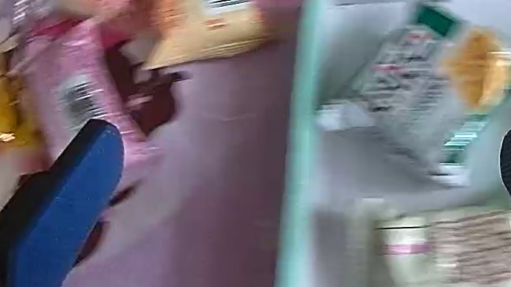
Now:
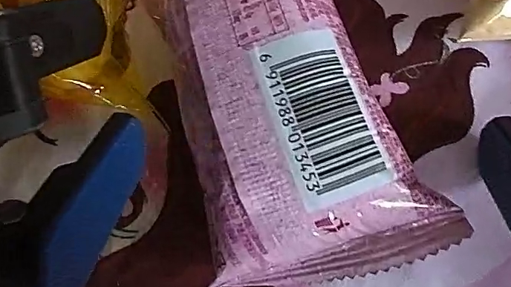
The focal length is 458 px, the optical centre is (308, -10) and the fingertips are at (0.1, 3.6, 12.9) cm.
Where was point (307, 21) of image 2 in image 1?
[76, 72]
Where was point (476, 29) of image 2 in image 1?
[155, 61]
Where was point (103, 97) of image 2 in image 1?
[11, 137]
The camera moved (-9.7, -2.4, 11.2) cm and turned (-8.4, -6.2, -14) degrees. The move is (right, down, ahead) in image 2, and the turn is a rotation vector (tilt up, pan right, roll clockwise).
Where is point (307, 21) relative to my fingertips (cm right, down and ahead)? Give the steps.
Same point in image 1: (76, 72)
Lens distortion: too large to triangulate
Depth by eye ≈ 11.0 cm
Right of the camera = (x - centre x) * depth / focal length = (307 - 308) * 11.0 / 458 = 0.0 cm
Down from the camera = (y - centre y) * depth / focal length = (21 - (-10)) * 11.0 / 458 = 0.7 cm
From the fingertips = (right, down, depth) - fingertips = (0.0, 0.7, 11.0) - (0.1, 3.6, 12.9) = (-0.1, -2.9, -1.9) cm
If I closed now, would that point be between the fingertips? no
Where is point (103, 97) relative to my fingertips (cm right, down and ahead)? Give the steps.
Same point in image 1: (11, 137)
Lens distortion: too large to triangulate
Depth by eye ≈ 13.4 cm
Right of the camera ≈ -6.6 cm
Down from the camera ≈ 3.4 cm
From the fingertips = (right, down, depth) - fingertips = (-6.6, 3.4, 13.4) - (0.1, 3.6, 12.9) = (-6.7, -0.2, 0.5) cm
If I closed now, would that point be between the fingertips? no
